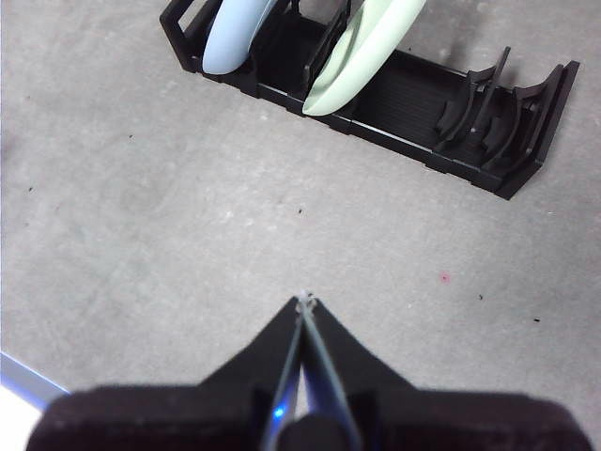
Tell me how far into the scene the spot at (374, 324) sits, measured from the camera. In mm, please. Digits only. 406
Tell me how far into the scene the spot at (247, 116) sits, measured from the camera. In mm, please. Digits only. 489
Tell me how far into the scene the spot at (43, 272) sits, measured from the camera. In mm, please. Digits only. 439
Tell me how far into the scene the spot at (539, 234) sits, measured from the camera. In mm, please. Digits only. 425
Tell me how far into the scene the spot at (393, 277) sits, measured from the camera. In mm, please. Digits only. 419
